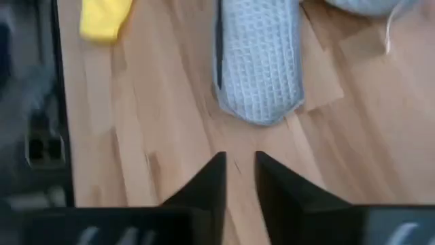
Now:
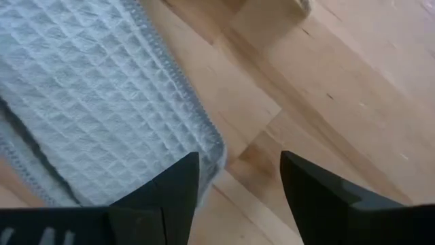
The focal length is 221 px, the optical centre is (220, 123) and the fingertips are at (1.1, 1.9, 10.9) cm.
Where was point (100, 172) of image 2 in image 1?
[238, 84]
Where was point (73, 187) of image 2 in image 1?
[223, 83]
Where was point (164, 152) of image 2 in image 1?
[270, 91]
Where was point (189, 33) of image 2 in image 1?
[313, 38]
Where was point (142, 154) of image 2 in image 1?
[259, 86]
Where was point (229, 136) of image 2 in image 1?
[308, 98]
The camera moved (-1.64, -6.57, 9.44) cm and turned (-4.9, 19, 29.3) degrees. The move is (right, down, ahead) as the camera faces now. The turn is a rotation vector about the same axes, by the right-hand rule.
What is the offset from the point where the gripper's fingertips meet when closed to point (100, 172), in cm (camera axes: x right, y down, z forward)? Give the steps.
Match in image 1: (238, 84)
Lens distortion: small
Corrected for the turn = (238, 84) rotated by (4.9, -19, -29.3) degrees = (138, 78)
Parallax in y = 78 - 172 = -94 px
Pixels from centre = 78 - 123 = -45 px
Depth = (focal length * move down - pixels from centre * move ahead) / parallax = (221 * (-6.57) - (-45) * 9.44) / (-94) = (-1451.97 - (-424.8)) / (-94) = -1027.17 / (-94) = 10.9 cm
Right of the camera = (x - centre x) * depth / focal length = (100 - 220) * 10.9 / 221 = -5.9 cm
Down from the camera = (y - centre y) * depth / focal length = (172 - 123) * 10.9 / 221 = 2.4 cm
From the fingertips = (right, down, depth) - fingertips = (-5.9, 2.4, 10.9) - (1.1, 1.9, 10.9) = (-7.0, 0.5, 0.0) cm
Between the fingers? no
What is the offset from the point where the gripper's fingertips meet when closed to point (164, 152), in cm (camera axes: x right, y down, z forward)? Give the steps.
Match in image 1: (270, 91)
Lens distortion: small
Corrected for the turn = (270, 91) rotated by (4.9, -19, -29.3) degrees = (172, 70)
Parallax in y = 70 - 152 = -82 px
Pixels from centre = 70 - 123 = -53 px
Depth = (focal length * move down - pixels from centre * move ahead) / parallax = (221 * (-6.57) - (-53) * 9.44) / (-82) = (-1451.97 - (-500.32)) / (-82) = -951.65 / (-82) = 11.6 cm
Right of the camera = (x - centre x) * depth / focal length = (164 - 220) * 11.6 / 221 = -2.9 cm
Down from the camera = (y - centre y) * depth / focal length = (152 - 123) * 11.6 / 221 = 1.5 cm
From the fingertips = (right, down, depth) - fingertips = (-2.9, 1.5, 11.6) - (1.1, 1.9, 10.9) = (-4.0, -0.4, 0.7) cm
Between the fingers? maybe
